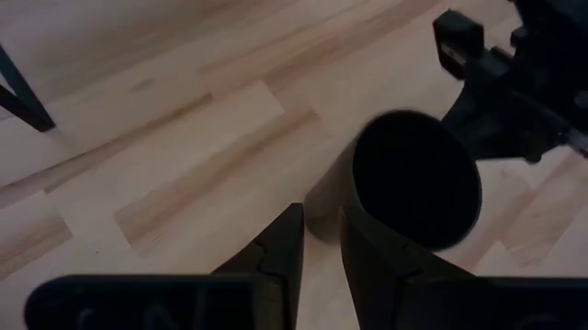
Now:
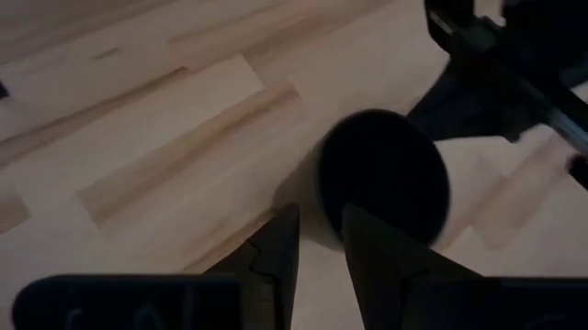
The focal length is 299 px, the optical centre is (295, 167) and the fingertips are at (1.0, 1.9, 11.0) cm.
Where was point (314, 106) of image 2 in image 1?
[335, 126]
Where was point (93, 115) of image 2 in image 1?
[127, 142]
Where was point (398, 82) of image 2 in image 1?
[416, 99]
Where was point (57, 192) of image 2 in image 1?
[96, 213]
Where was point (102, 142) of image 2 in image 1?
[136, 166]
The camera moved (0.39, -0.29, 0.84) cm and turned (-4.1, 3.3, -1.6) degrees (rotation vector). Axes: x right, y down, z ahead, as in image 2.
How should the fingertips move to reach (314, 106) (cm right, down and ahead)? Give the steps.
In image 1: (335, 126)
Lens distortion: small
Corrected for the turn = (335, 126) rotated by (4.1, -3.3, 1.6) degrees = (319, 105)
Disparity in x = 319 - 314 = 5 px, too small to triangulate
Depth by eye: about 29.4 cm
Right of the camera = (x - centre x) * depth / focal length = (314 - 295) * 29.4 / 299 = 1.9 cm
Down from the camera = (y - centre y) * depth / focal length = (106 - 167) * 29.4 / 299 = -6.0 cm
From the fingertips = (right, down, depth) - fingertips = (1.9, -6.0, 29.4) - (1.0, 1.9, 11.0) = (0.9, -7.9, 18.4) cm
Between the fingers? no
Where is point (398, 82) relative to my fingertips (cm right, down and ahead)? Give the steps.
In image 1: (416, 99)
Lens distortion: small
Corrected for the turn = (416, 99) rotated by (4.1, -3.3, 1.6) degrees = (401, 81)
Disparity in x = 401 - 398 = 3 px, too small to triangulate
Depth by eye: about 32.9 cm
Right of the camera: about 11.4 cm
Down from the camera: about -9.5 cm
From the fingertips = (right, down, depth) - fingertips = (11.4, -9.5, 32.9) - (1.0, 1.9, 11.0) = (10.4, -11.4, 21.9) cm
Between the fingers? no
